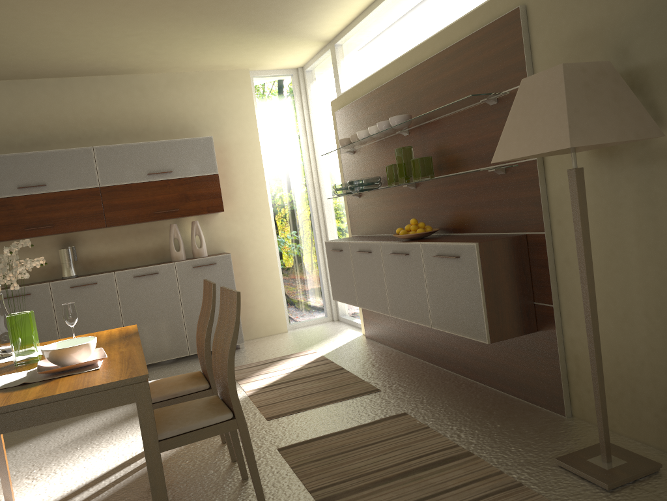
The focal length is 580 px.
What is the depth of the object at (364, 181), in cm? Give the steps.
Edge pixels: (347, 182), (381, 182)
Actual size ≈ 28.7 cm
Size in the image = 381 - 347 = 34 px
Distance from the camera = focal length · actual size / size in the image = 580 · 28.7 / 34 = 489.6 cm
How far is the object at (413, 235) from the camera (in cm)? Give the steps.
Edge pixels: (393, 236), (439, 229)
Actual size ≈ 32.9 cm
Size in the image = √((439 - 393)² + (236 - 229)²) = 47 px
Distance from the camera = focal length · actual size / size in the image = 580 · 32.9 / 47 = 406.0 cm
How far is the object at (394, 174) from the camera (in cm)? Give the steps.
Edge pixels: (394, 163), (394, 185)
Actual size ≈ 16.2 cm
Size in the image = 185 - 163 = 22 px
Distance from the camera = focal length · actual size / size in the image = 580 · 16.2 / 22 = 427.1 cm
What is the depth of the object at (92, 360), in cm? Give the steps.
Edge pixels: (37, 369), (106, 354)
Actual size ≈ 31.9 cm
Size in the image = √((106 - 37)² + (369 - 354)²) = 71 px
Distance from the camera = focal length · actual size / size in the image = 580 · 31.9 / 71 = 260.6 cm
